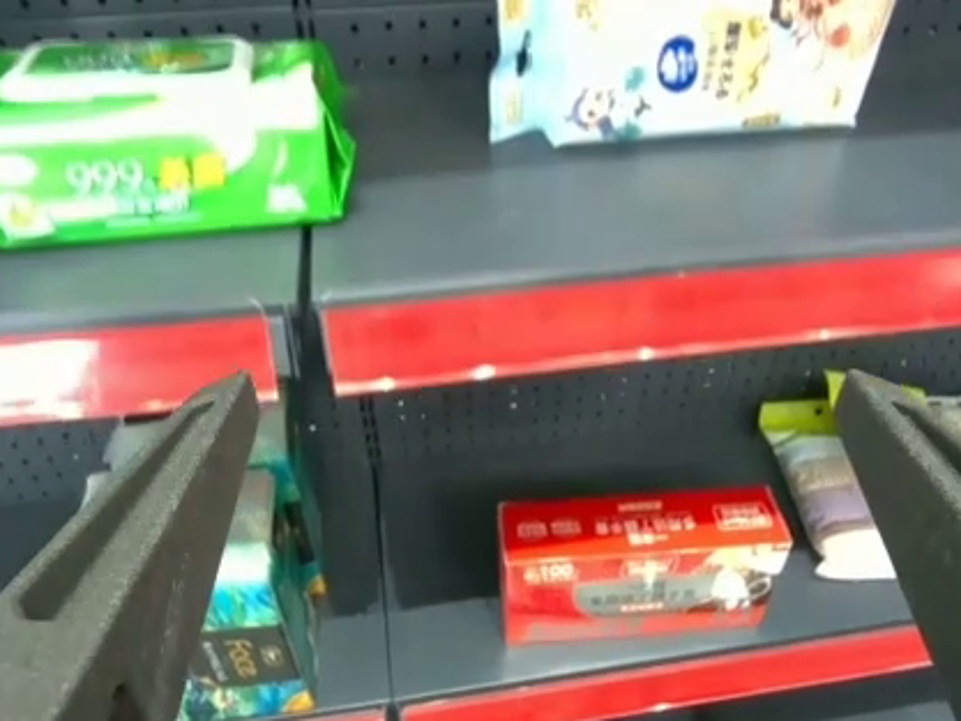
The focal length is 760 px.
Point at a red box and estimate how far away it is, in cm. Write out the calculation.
Location: (641, 560)
Edges: (502, 574), (789, 553)
Size in the image = √((789 − 502)² + (574 − 553)²) = 288 px
Physical size ≈ 23.8 cm
Distance from the camera = focal length × physical size / size in the image = 760 × 23.8 / 288 = 62.8 cm
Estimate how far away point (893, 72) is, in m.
0.582
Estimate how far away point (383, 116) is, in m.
0.533
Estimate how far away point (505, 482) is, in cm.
83.3
